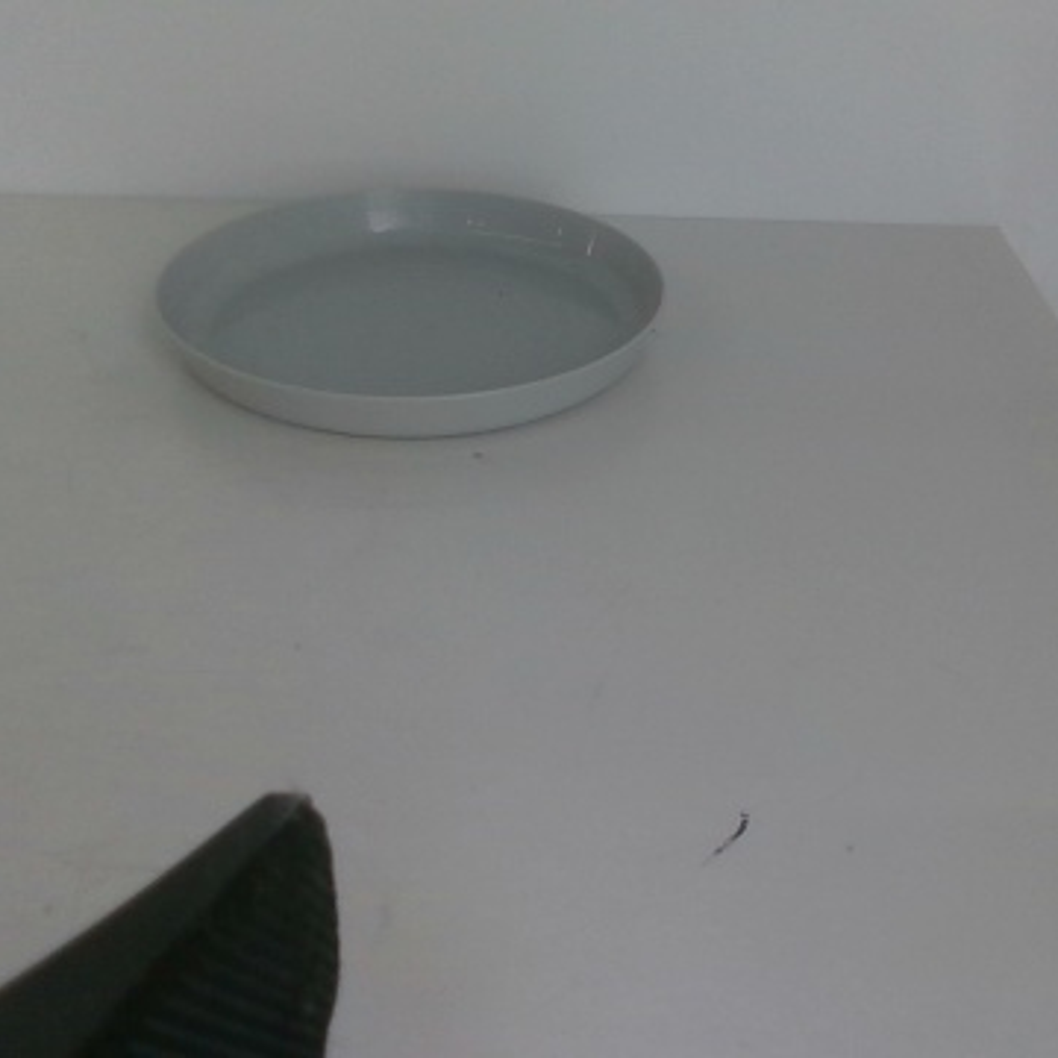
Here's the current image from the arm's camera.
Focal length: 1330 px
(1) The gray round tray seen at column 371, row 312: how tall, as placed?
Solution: 0.019m.
